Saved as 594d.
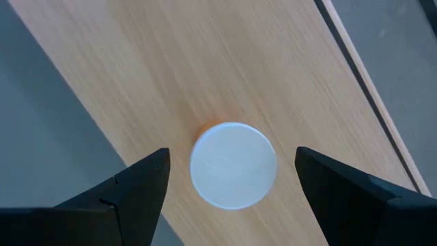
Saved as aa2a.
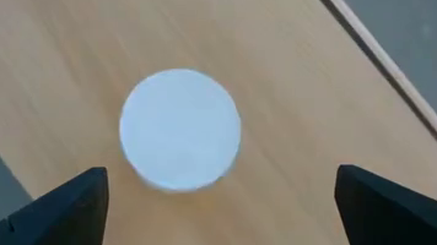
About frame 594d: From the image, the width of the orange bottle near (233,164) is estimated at 1.7 inches.
